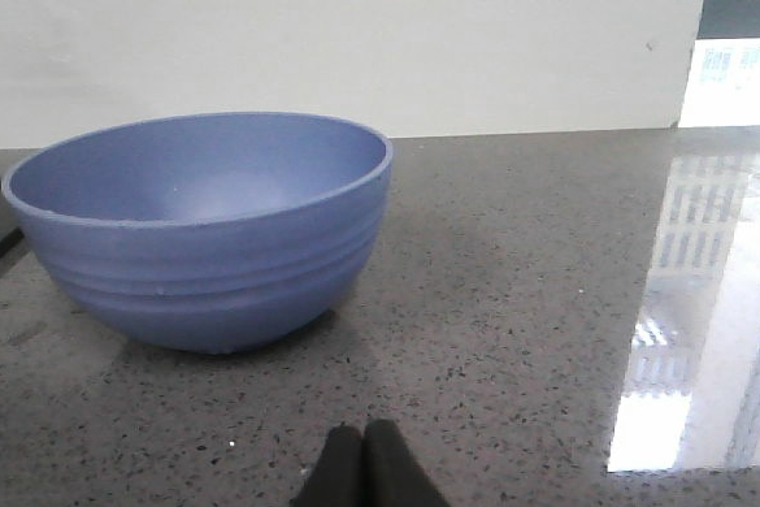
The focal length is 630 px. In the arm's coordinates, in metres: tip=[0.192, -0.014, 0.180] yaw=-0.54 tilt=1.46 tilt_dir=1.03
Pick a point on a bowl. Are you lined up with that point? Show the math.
Bowl: pixel (199, 228)
Spot straight below the gripper: below the image
Error right in the image ≈ -0.048 m
Error up in the image ≈ 0.092 m
Image right, in the arm's axes = (cos(yaw), sin(yaw)) = (cos(-0.54), sin(-0.54)) = (0.858, -0.514)
Image up, in the arm's axes = (-sin(yaw), cos(yaw)) = (0.514, 0.858)
Move = error right × image right + error up × image up = -0.048 × (0.858, -0.514) + 0.092 × (0.514, 0.858) = (0.006, 0.104) m
Target = tip + move = (0.192, -0.014) + (0.006, 0.104) = (0.198, 0.090) m
Length of the move = √(0.006² + 0.104²) = 0.104 m
Lined up (within 0.02 m)? 0.104 ≥ 0.02, so no
